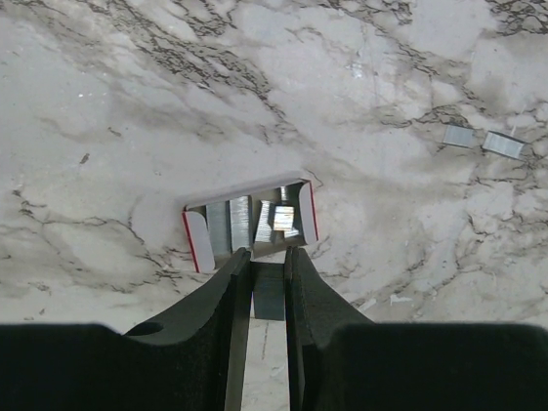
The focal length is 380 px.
- distance from camera to pixel 67,19: 6.7 inches
- distance between pixel 274,343 and pixel 77,78: 7.6 inches
- depth at pixel 75,44: 6.9 inches
- camera range to pixel 194,263: 8.5 inches
- pixel 228,24 or pixel 274,343 farther away: pixel 274,343
